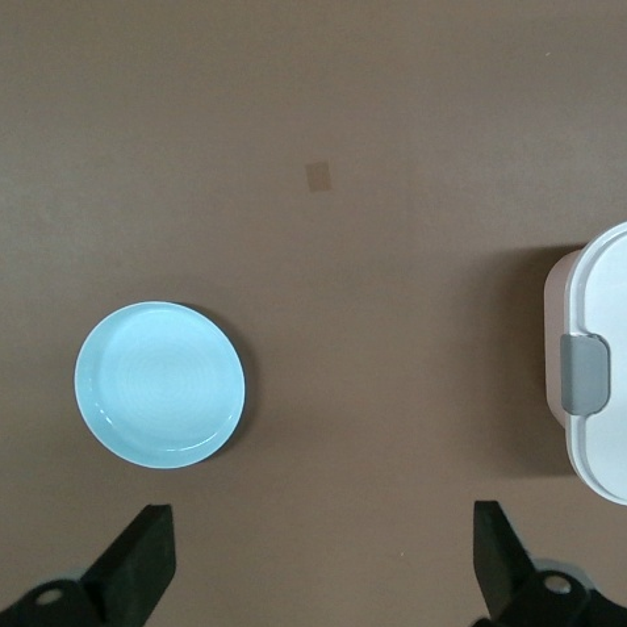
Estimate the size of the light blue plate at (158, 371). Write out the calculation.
Actual size ~ 18.7 cm
Edges: (75, 385), (243, 385)
Size in pixels = 243 - 75 = 168 px
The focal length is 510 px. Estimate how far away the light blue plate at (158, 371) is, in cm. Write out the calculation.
Distance from the camera = focal length * actual size / size in pixels = 510 * 18.7 / 168 = 56.8 cm
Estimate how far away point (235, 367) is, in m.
0.551
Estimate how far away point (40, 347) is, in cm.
56.6
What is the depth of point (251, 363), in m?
0.562
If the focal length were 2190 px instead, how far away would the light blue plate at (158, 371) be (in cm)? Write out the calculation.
Distance from the camera = focal length * actual size / size in pixels = 2190 * 18.7 / 168 = 243.8 cm
